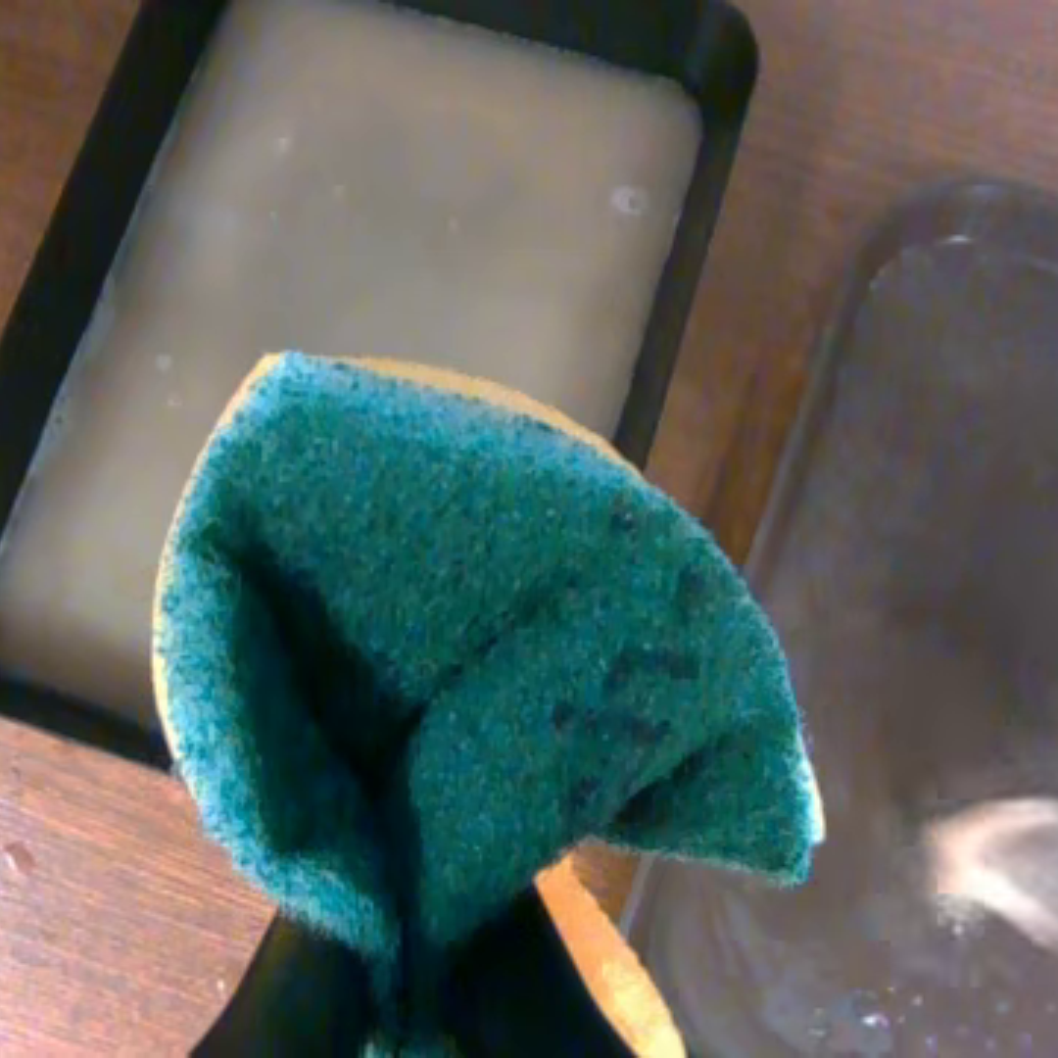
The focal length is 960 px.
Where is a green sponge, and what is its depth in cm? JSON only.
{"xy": [468, 662], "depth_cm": 7.7}
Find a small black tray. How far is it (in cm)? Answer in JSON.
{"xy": [677, 54], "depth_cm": 31.0}
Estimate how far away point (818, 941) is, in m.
0.28
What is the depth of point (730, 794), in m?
0.08
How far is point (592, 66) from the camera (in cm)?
32.6
